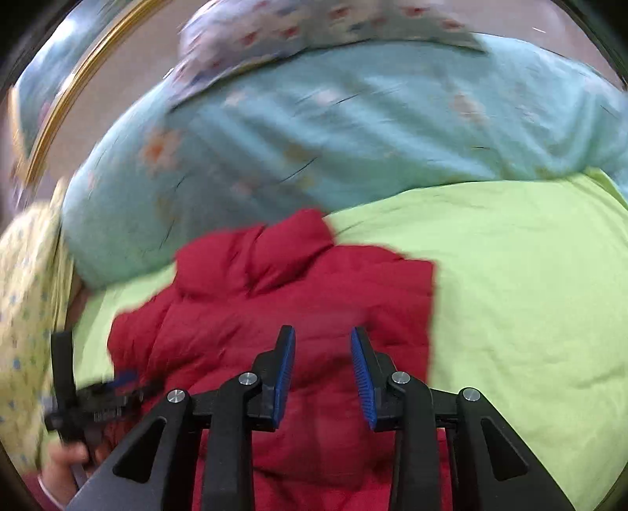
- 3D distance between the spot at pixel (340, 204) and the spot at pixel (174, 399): 14.9 in
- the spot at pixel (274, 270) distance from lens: 12.1 in
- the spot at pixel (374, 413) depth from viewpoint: 2.6 in
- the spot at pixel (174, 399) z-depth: 2.4 in
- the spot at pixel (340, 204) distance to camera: 15.6 in
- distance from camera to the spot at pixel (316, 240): 12.3 in
